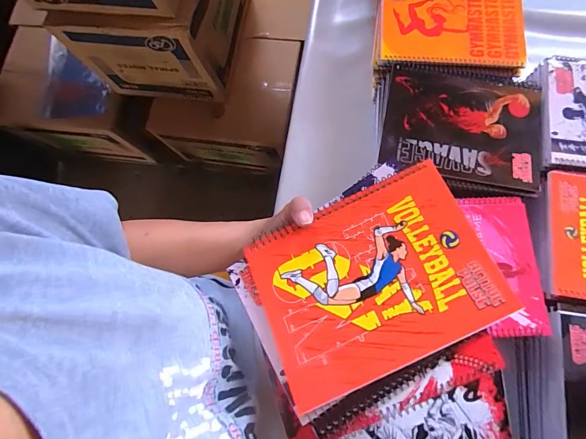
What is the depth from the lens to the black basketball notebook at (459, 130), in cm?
47.9
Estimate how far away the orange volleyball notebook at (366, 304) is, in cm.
32.4
